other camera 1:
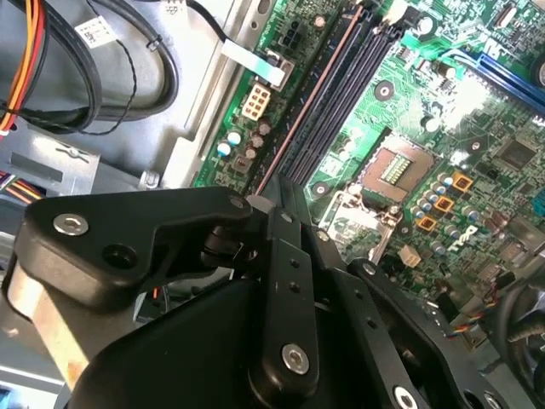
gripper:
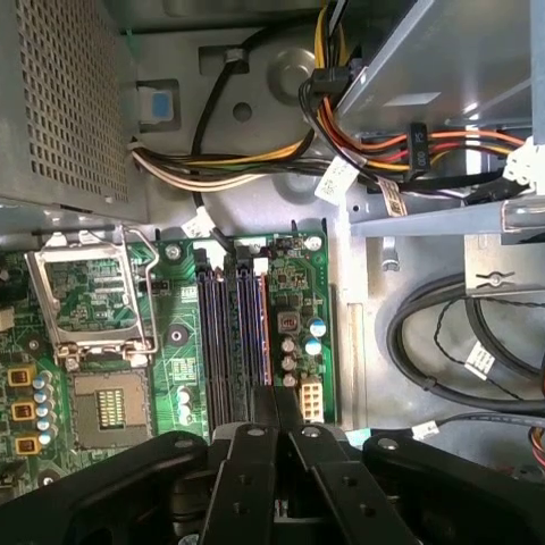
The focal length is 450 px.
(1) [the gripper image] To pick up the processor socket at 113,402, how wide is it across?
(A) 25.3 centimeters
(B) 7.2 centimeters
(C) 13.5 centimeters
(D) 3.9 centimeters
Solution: D
